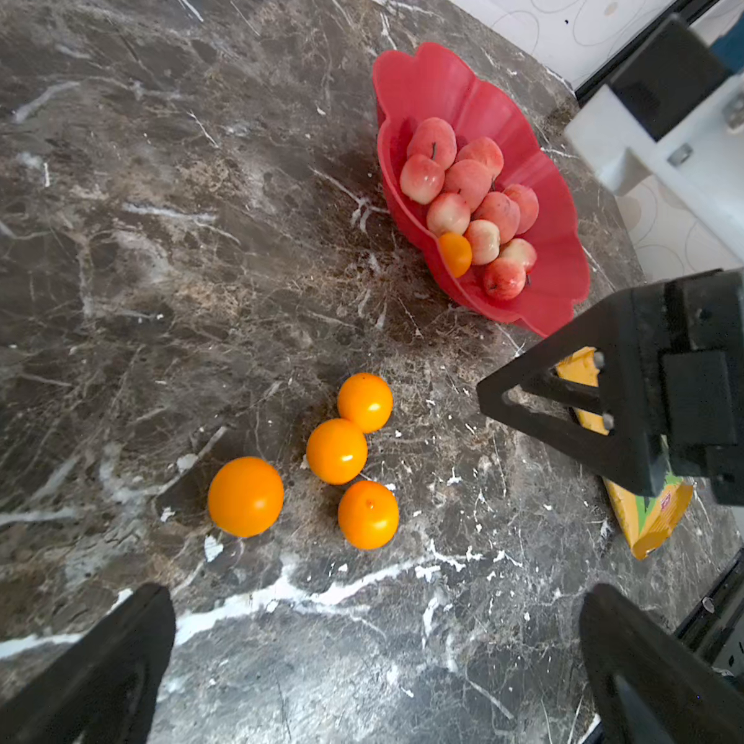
side shift to align with the small orange fruit seen at column 246, row 484: 5.7 cm left
hand lateral shift for the red scalloped fruit bowl seen at column 424, row 86: 4.2 cm right
the marble seen at column 101, row 265 L/R of the fingertips: Left
the marble seen at column 101, row 265 above/below tool axis (wrist cam): 4.0 cm up
forward reach from the gripper tips to the marble seen at column 101, row 265: 14.1 cm
vertical TCP jog to the red scalloped fruit bowl seen at column 424, row 86 in wrist frame: 13.0 cm up
fingertip-to-yellow snack bag seen at column 647, row 518 lateral offset: 25.7 cm right
